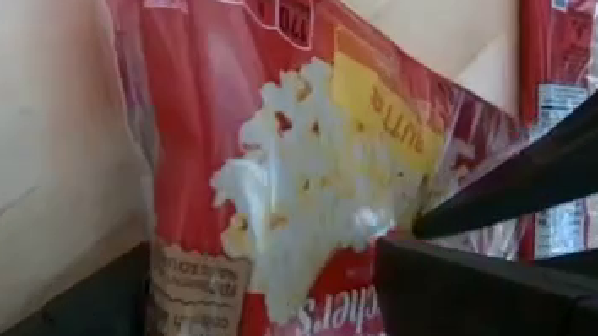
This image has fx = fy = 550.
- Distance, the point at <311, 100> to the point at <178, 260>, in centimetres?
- 4.9 centimetres.
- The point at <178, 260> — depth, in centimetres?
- 9.1 centimetres.
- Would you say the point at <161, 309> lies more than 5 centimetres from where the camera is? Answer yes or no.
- Yes.
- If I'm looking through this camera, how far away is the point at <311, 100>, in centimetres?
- 12.2 centimetres.
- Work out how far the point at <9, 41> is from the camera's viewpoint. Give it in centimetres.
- 9.8 centimetres.
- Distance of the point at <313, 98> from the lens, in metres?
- 0.123 metres.
